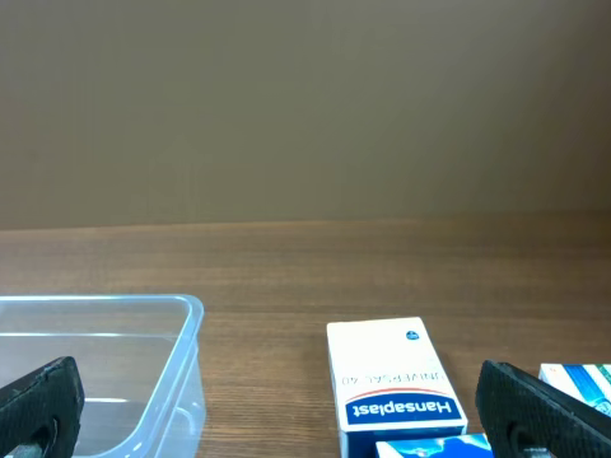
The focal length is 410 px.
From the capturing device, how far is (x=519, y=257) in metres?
0.512

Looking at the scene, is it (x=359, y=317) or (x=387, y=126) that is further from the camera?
(x=387, y=126)

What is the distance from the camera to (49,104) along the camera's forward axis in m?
0.565

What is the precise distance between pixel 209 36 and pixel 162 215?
10.82 inches

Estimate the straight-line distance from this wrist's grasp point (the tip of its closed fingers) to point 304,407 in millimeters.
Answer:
248

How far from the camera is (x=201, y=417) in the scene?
30.9 cm

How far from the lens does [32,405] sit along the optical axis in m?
0.073

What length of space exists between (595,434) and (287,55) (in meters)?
0.539

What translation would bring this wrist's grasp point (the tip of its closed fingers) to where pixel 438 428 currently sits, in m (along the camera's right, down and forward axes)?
(0.087, 0.091, 0.167)

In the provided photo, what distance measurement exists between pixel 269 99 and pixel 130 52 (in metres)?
0.192

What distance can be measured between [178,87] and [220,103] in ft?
0.197

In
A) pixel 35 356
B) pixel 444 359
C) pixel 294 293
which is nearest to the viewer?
pixel 35 356

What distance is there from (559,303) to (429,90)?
0.302 metres

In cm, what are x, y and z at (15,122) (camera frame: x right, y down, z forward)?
(-41.9, -15.4, 57.7)

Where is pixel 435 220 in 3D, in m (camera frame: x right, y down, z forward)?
(0.192, -0.012, 0.617)

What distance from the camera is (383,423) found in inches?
10.36

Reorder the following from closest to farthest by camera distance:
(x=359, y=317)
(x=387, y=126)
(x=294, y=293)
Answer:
(x=359, y=317) → (x=294, y=293) → (x=387, y=126)

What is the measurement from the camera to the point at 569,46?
525 mm

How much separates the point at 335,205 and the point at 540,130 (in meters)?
0.299

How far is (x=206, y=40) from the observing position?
52.5cm

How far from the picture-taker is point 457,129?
57.4cm

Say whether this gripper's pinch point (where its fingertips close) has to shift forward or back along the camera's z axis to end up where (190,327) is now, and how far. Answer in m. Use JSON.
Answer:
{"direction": "forward", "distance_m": 0.154}

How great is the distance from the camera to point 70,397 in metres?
0.087

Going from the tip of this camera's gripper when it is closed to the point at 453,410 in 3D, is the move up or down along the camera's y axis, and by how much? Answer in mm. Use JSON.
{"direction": "down", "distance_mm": 83}

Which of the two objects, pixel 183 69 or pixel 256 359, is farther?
pixel 183 69

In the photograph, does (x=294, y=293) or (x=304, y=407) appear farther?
(x=294, y=293)

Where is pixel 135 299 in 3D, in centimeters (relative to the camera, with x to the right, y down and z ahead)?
(-11.9, 4.9, 28.3)
